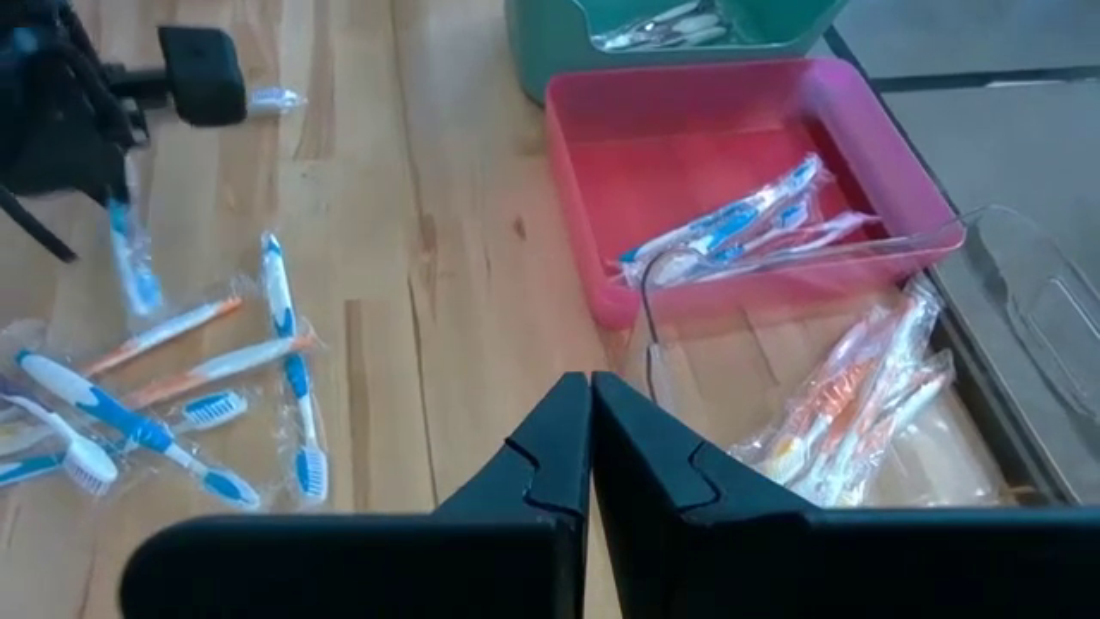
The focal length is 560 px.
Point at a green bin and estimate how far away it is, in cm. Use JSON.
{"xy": [777, 28], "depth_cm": 50.9}
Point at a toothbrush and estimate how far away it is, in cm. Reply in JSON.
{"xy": [311, 463], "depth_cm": 31.3}
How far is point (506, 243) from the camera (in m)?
0.41
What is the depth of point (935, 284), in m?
0.39
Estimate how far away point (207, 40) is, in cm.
33.9
